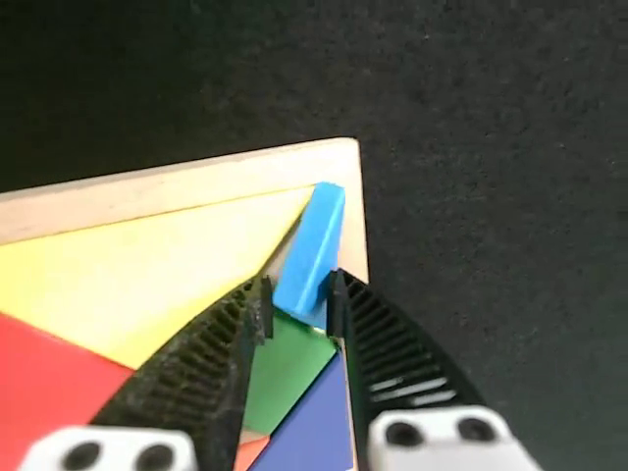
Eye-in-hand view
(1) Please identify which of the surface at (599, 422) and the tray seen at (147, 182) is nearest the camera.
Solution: The tray seen at (147, 182).
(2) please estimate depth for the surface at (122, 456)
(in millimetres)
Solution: 72 millimetres.
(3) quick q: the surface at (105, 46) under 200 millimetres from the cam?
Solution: Yep.
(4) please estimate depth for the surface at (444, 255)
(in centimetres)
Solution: 15.8 centimetres.
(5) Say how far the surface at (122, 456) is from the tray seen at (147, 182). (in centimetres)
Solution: 6.6 centimetres.
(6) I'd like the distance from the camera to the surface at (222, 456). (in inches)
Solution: 3.4 inches.
